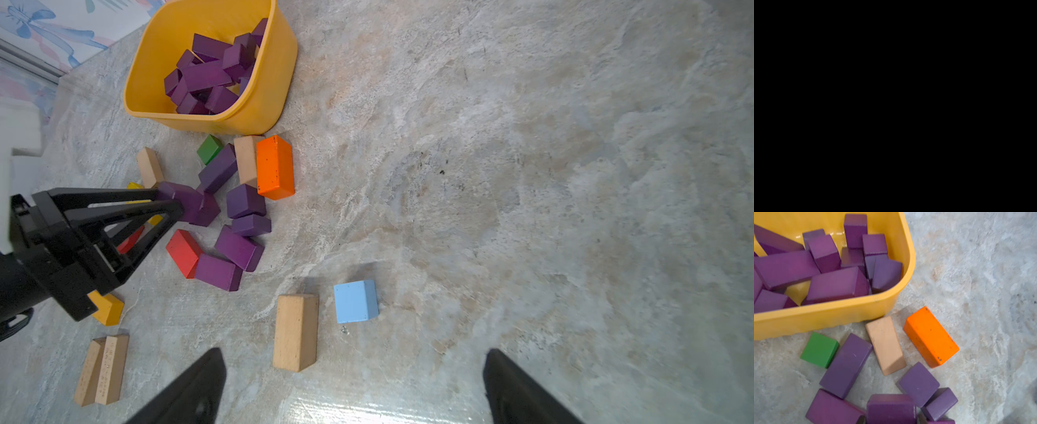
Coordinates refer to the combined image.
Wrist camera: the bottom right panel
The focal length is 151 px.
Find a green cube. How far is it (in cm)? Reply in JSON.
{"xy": [819, 350], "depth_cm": 16.2}
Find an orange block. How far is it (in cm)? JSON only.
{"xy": [931, 336], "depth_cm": 16.2}
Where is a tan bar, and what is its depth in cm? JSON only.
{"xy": [885, 343], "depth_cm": 17.0}
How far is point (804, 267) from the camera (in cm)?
18.2
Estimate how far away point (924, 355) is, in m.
0.175
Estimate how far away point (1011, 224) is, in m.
0.267
